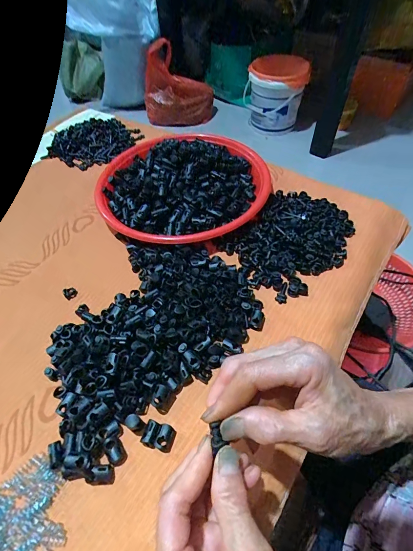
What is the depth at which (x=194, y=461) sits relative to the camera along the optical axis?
0.192 meters

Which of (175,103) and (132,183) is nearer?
(132,183)

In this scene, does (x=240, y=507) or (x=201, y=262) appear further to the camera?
(x=201, y=262)

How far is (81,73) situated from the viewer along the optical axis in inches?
68.76

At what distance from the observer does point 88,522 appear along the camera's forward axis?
0.774ft

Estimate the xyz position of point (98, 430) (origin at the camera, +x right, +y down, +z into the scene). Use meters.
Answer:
(-0.095, 0.136, 0.266)

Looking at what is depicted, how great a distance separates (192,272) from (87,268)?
0.478ft

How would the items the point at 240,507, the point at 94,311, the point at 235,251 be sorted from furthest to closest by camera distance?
the point at 235,251
the point at 94,311
the point at 240,507

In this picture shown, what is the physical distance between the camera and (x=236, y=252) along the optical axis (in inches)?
15.49

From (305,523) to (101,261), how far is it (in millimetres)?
437

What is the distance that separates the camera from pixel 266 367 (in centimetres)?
20.2

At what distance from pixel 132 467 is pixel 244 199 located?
1.147 ft

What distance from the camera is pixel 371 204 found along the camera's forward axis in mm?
433

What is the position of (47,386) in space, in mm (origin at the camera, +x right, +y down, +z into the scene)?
(-158, 110, 302)

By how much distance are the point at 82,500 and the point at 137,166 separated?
417mm

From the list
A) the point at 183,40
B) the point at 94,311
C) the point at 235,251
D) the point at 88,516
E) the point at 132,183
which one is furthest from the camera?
the point at 183,40

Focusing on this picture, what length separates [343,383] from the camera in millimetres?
203

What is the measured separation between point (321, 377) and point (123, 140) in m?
0.536

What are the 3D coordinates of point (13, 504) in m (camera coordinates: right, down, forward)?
(-0.155, 0.183, 0.243)

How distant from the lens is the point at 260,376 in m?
0.199

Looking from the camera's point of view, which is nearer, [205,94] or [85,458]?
[85,458]

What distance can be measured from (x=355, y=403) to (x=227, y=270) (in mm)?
202

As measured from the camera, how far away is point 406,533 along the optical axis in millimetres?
255
